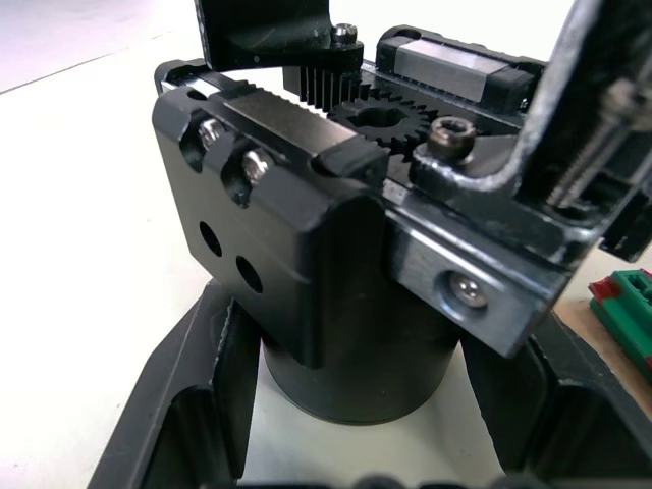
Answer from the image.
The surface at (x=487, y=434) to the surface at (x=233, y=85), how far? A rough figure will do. 3 inches
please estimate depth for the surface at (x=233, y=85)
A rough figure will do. 3 inches
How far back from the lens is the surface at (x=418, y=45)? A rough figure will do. 3 inches
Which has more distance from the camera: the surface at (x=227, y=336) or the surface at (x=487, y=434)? the surface at (x=487, y=434)
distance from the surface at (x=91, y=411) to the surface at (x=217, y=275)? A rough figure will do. 2 inches
